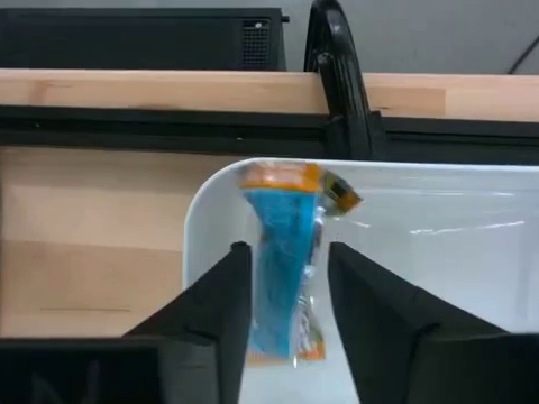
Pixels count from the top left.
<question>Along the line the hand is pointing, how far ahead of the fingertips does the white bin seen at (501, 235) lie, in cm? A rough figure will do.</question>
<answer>Around 6 cm forward.</answer>
